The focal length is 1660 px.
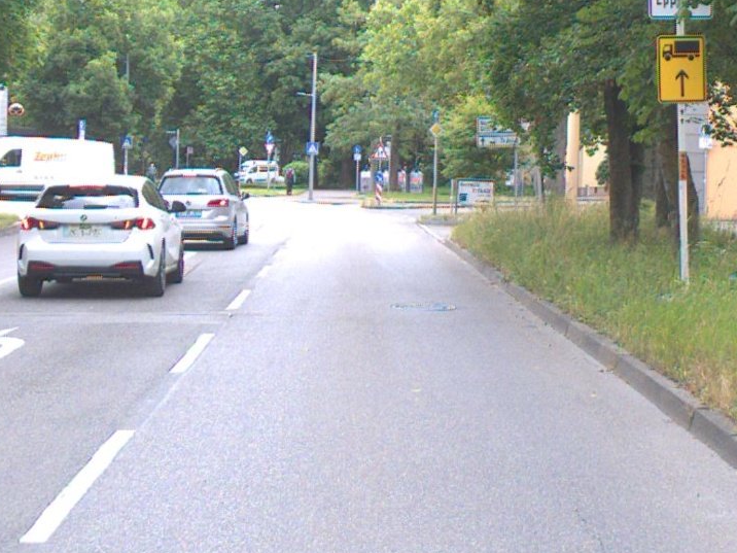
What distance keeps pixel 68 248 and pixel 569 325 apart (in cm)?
656

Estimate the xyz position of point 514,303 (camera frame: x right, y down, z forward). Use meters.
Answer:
(1.80, 0.32, 20.54)

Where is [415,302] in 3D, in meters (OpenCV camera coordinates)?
(0.58, 0.30, 20.64)

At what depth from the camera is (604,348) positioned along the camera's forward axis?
14.4 m

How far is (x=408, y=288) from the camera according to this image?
22.8 metres

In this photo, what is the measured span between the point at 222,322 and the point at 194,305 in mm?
2218

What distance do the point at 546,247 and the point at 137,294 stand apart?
6135 millimetres

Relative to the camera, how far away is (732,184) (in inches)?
2015

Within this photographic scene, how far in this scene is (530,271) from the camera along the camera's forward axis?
22.0 m

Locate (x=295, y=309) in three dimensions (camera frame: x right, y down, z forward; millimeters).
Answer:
(-832, 353, 19070)

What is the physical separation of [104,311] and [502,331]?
15.4 ft

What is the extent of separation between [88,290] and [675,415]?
488 inches

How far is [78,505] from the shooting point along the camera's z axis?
7954mm

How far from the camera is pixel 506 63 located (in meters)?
26.4

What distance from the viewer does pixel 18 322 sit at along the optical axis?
57.8 feet

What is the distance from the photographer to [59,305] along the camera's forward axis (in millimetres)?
19689

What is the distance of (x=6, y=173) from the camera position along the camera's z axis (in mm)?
68489
